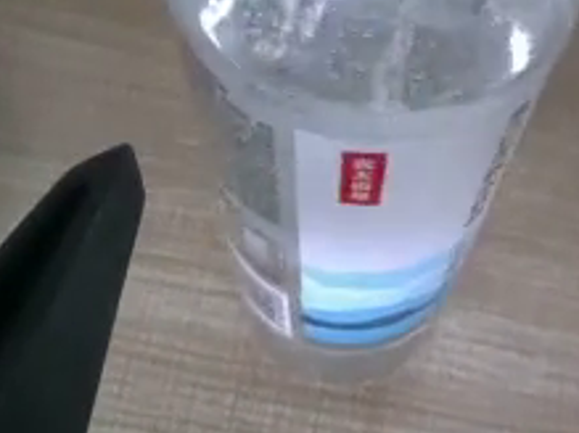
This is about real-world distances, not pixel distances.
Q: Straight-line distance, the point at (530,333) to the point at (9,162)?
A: about 164 mm
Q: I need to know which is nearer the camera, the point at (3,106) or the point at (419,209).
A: the point at (419,209)
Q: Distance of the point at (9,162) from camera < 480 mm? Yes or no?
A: yes
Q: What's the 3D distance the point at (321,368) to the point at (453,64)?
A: about 140 mm
